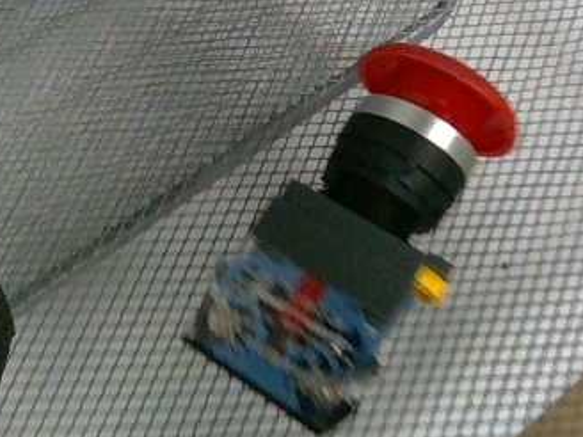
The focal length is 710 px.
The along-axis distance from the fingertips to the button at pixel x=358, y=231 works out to 27 mm.
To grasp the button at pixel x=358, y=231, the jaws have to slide right.
